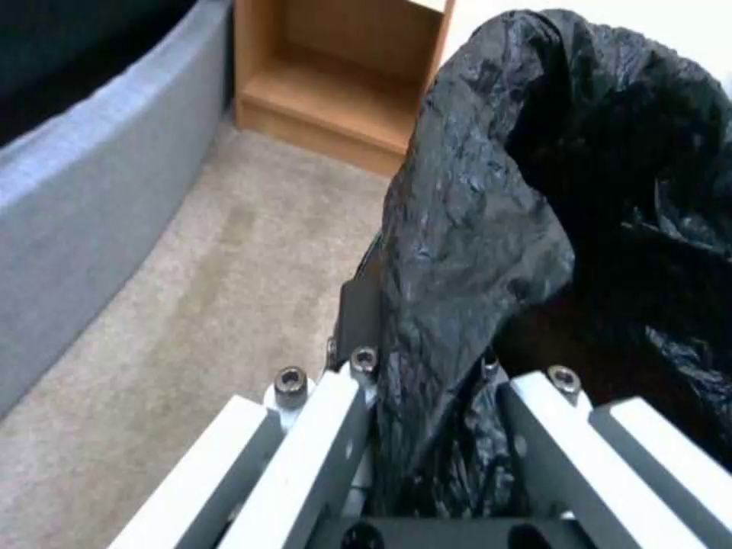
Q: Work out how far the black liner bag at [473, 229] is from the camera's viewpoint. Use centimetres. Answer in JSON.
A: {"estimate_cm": 10.8}
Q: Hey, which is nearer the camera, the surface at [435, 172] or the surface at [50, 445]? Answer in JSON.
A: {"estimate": "surface at [435, 172]"}
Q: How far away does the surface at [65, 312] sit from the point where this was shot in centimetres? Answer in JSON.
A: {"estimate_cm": 43.4}
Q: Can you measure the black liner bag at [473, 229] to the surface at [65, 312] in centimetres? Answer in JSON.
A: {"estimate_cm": 50.7}
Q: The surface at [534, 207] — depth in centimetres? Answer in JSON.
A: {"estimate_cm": 11.0}
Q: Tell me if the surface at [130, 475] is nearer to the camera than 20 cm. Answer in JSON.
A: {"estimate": false}
